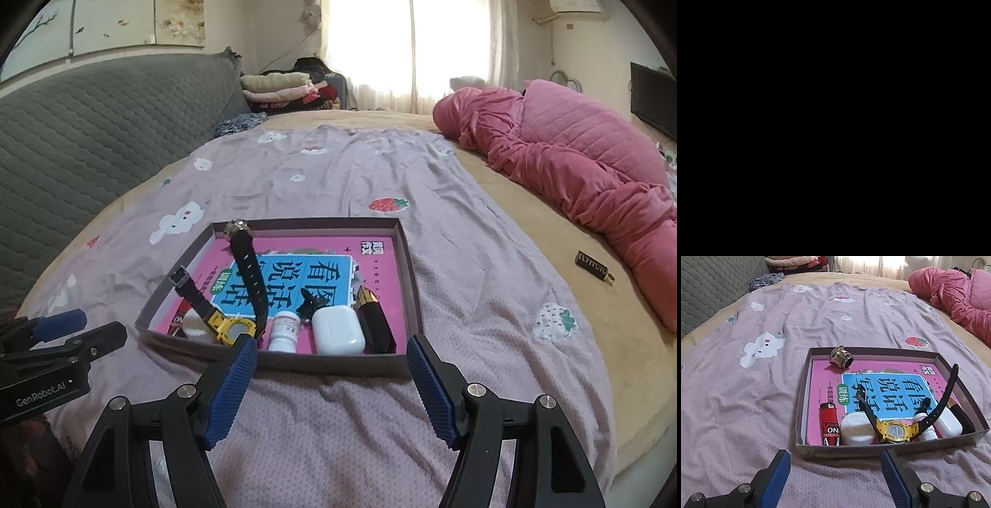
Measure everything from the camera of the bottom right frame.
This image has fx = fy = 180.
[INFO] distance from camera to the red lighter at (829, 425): 23.1 centimetres
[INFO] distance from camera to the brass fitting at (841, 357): 33.0 centimetres
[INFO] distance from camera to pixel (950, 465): 20.2 centimetres
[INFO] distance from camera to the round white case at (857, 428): 22.1 centimetres
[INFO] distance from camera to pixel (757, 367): 34.8 centimetres
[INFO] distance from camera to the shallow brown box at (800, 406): 24.4 centimetres
